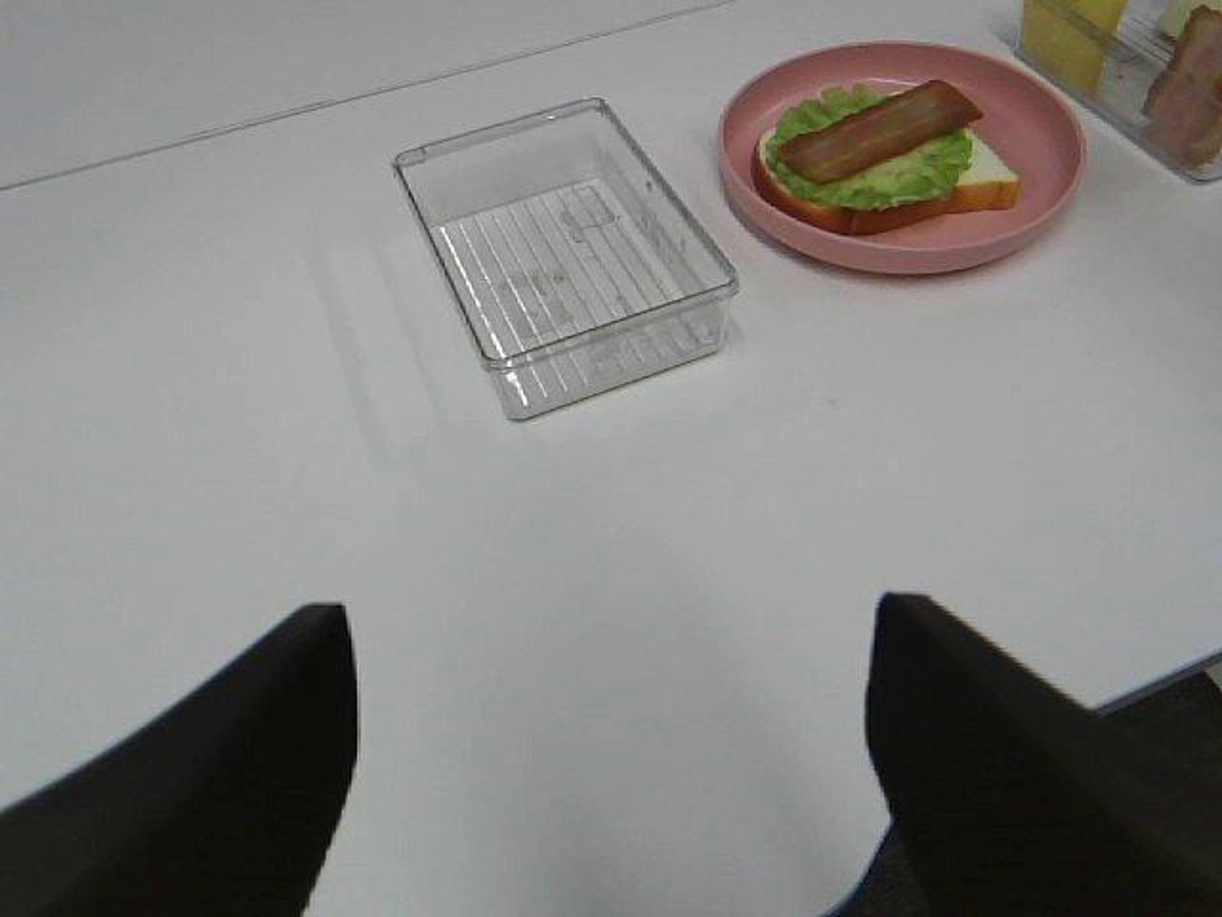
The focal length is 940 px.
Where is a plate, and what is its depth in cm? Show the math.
Position in the image: (1028, 125)
Endpoints: (720, 158), (1085, 158)
Span in pixels = 1085 − 720 = 365 px
True span ≈ 20.3 cm
Depth = focal length × true span ÷ span in pixels = 940 × 20.3 ÷ 365 = 52.3 cm
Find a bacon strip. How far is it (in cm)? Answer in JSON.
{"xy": [930, 109], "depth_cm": 56.4}
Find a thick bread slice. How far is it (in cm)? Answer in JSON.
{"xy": [990, 186], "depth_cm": 53.6}
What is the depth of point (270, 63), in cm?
71.8
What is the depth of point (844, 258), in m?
0.516
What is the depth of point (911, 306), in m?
0.509
